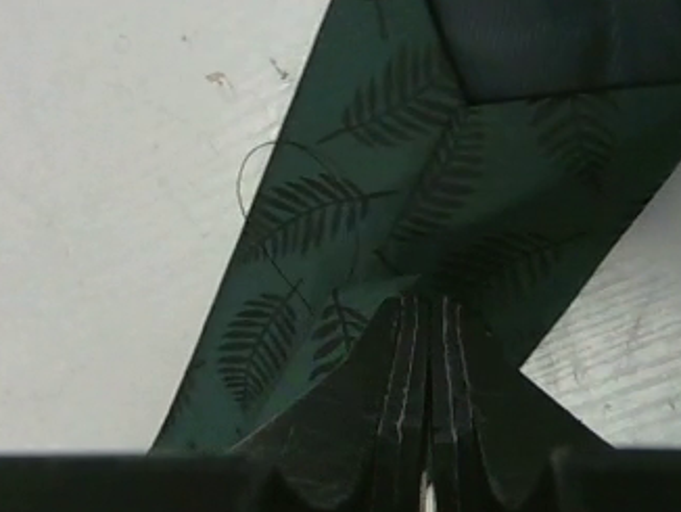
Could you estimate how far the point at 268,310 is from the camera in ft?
0.605

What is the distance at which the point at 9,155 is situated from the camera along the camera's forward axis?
220mm

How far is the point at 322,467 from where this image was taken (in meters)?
0.076

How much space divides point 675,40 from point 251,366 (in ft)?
0.377

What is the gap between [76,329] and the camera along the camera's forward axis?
9.10 inches

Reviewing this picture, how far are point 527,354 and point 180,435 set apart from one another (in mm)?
93

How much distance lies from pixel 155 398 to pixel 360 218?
3.68 inches

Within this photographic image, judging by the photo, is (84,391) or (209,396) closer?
(209,396)

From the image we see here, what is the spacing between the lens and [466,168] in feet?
0.494

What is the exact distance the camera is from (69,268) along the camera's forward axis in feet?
0.736

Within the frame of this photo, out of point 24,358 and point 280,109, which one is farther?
point 24,358

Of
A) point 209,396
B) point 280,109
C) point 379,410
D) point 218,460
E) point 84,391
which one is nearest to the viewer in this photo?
point 218,460

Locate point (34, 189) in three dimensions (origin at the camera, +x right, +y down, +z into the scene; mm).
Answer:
(-78, -17, 220)

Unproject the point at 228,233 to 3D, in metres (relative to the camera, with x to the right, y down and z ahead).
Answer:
(-0.026, -0.006, 0.199)

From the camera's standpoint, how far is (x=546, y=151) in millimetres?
144

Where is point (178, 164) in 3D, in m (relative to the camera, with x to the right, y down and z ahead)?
(-0.038, -0.022, 0.199)

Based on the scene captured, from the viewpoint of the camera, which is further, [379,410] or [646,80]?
[646,80]

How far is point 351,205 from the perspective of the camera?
0.166m

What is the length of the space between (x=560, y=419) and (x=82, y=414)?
183mm

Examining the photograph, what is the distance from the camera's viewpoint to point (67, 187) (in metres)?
0.215

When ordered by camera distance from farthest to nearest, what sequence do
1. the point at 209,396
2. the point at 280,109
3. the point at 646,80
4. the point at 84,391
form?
the point at 84,391 → the point at 209,396 → the point at 280,109 → the point at 646,80

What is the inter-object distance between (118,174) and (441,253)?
0.293 feet

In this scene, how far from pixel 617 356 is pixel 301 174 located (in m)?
0.076
